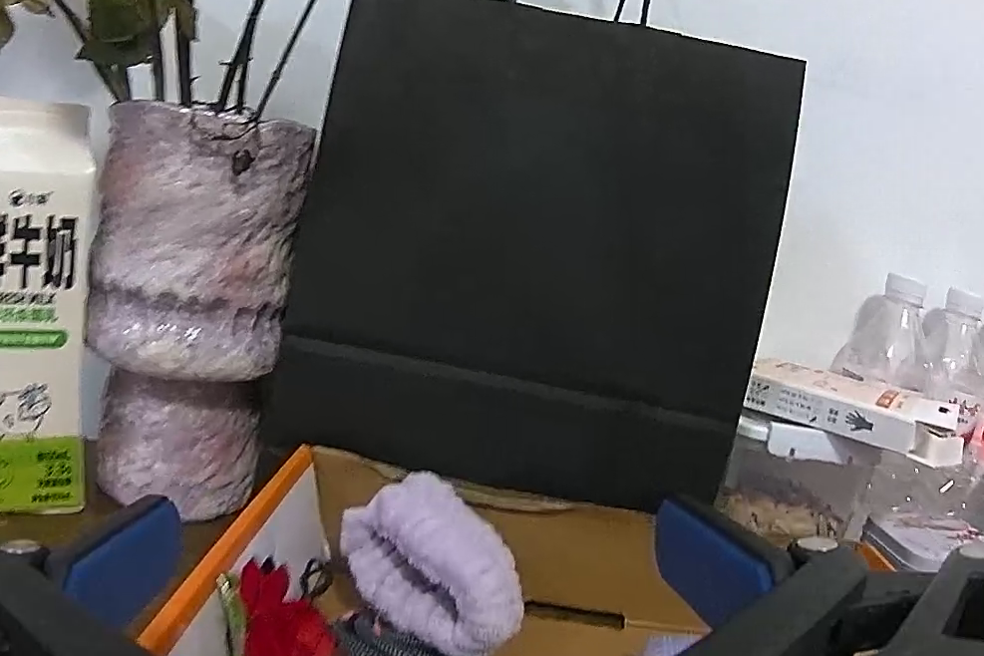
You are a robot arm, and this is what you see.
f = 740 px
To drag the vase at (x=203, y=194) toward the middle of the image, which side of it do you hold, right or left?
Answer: Right
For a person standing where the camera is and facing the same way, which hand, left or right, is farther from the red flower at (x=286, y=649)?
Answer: Right
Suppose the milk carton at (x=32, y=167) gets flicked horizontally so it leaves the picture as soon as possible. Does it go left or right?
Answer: Left
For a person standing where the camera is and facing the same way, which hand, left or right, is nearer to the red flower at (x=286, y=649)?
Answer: Left
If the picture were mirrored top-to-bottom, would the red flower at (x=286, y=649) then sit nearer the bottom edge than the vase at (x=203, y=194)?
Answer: No
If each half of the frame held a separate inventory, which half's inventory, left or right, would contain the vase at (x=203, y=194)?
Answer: Left
